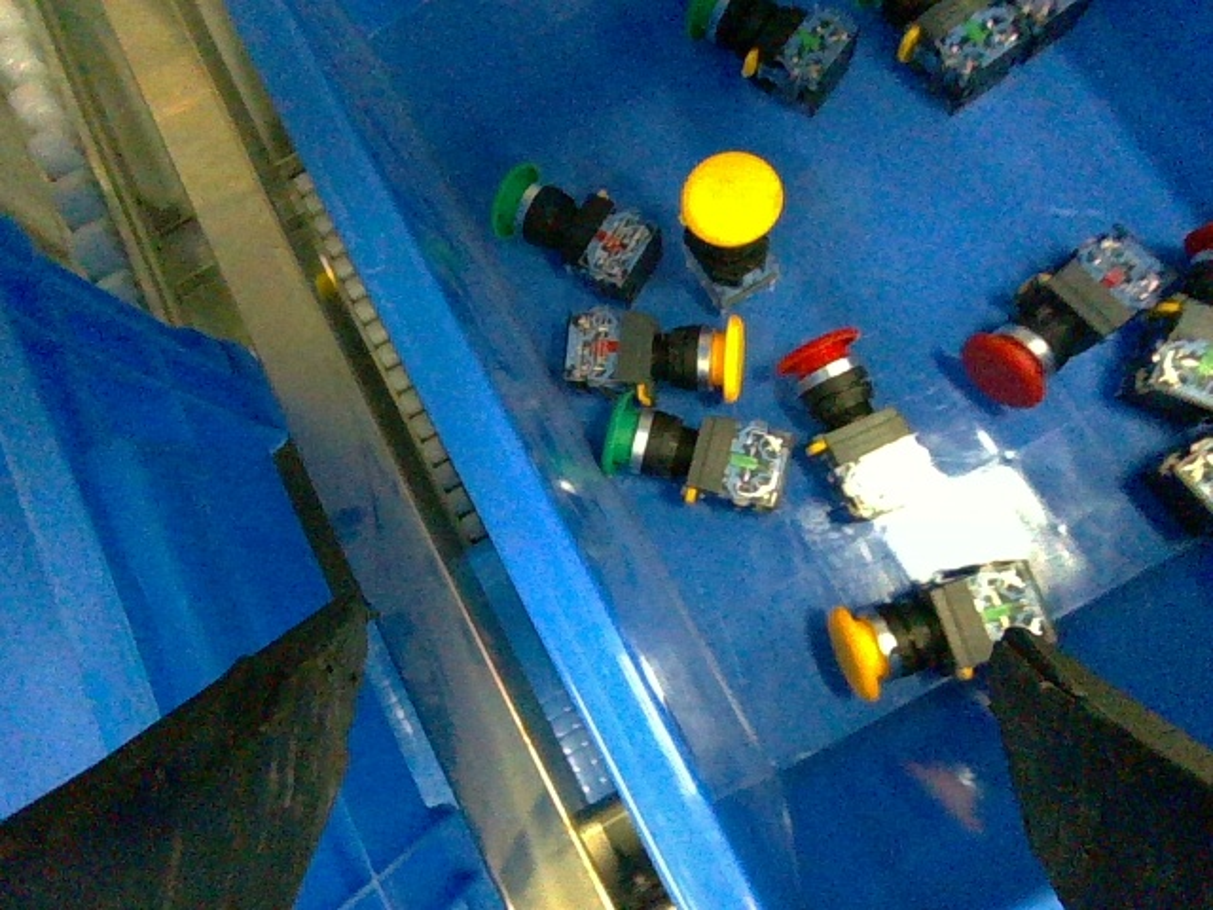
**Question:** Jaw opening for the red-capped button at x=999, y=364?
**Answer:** 1.4 inches

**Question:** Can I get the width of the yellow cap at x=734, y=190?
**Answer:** 1.5 inches

